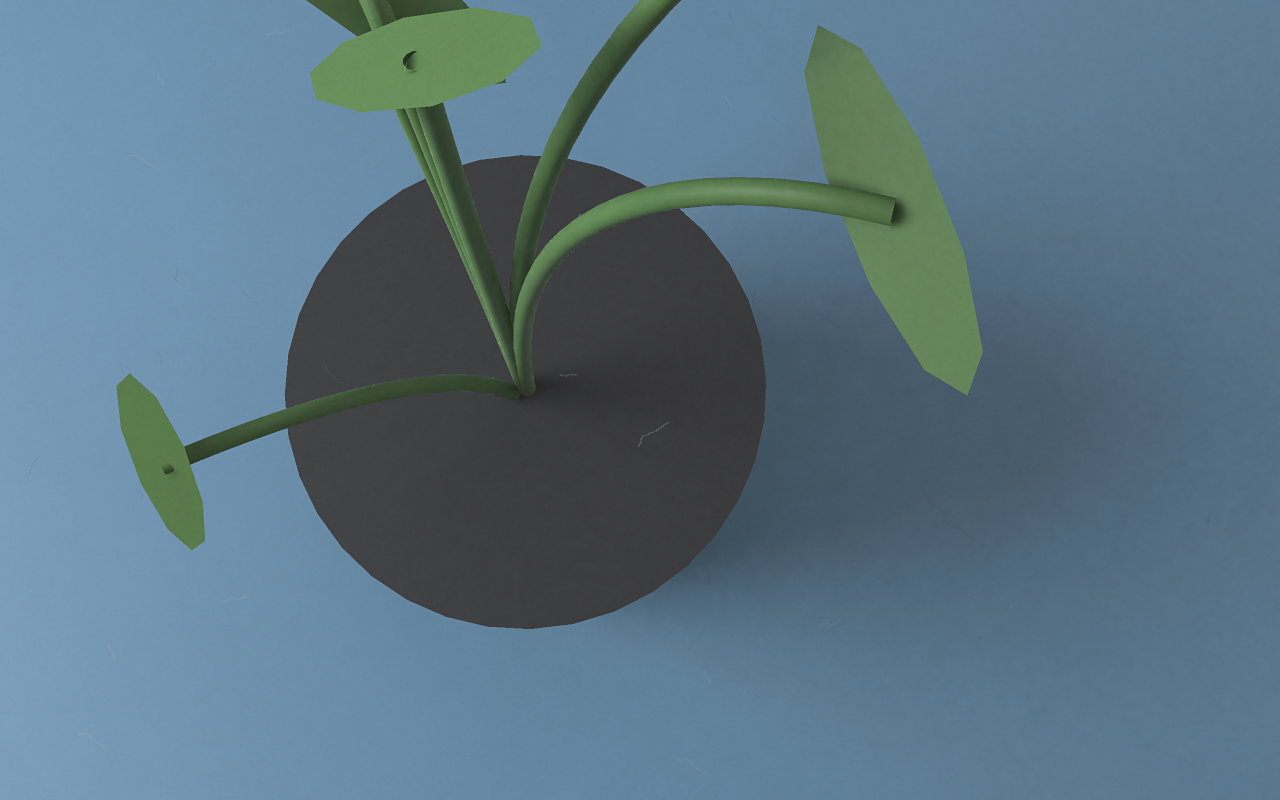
Input: whats closer to the camera the spot at [755, 488] or the spot at [611, 360]
Output: The spot at [611, 360]
Input: the spot at [526, 294] or the spot at [592, 529] nearer to camera
Output: The spot at [526, 294]
Input: What's the distance to the spot at [1269, 66] from the camera position?
Output: 0.622m
Input: How far back from the lens is the spot at [1045, 484]?
Output: 0.601m
Input: Compute the depth of the spot at [550, 581] in camera coordinates.
Output: 0.493m
Input: In three-dimensional space, how far apart are the spot at [755, 488] and the spot at [592, 529]?
Output: 0.116m
